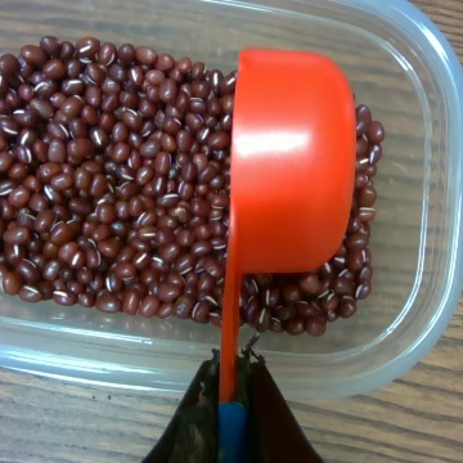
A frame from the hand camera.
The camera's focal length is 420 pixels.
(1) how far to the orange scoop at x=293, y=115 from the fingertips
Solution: 0.062 metres
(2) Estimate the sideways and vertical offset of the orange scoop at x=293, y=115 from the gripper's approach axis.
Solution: right by 0.011 metres / up by 0.055 metres
